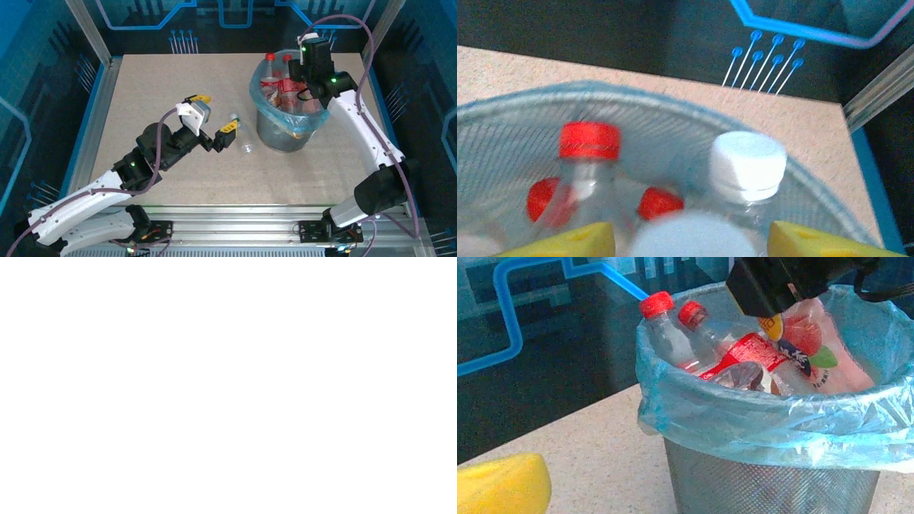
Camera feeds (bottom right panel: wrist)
Robot self-check: advance 6.6 cm in gripper direction; still short of the blue bag seen at 780,419? -> yes
how much do we shift the wrist sideways to center the fingers on the blue bag seen at 780,419
Give it in centimetres. -> 2.9 cm right
